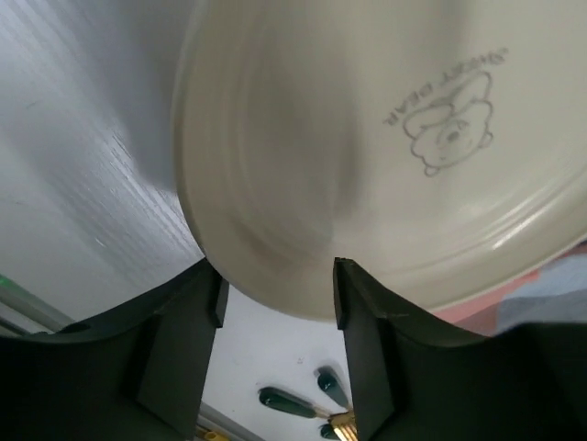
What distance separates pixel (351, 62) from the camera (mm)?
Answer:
107 mm from the camera.
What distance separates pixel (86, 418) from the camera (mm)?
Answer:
61 mm from the camera.
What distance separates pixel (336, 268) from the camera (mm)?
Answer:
141 mm from the camera.
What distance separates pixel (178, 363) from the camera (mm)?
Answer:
98 mm from the camera.
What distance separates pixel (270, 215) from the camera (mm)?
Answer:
136 mm from the camera.
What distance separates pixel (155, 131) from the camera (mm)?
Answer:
115 mm from the camera.
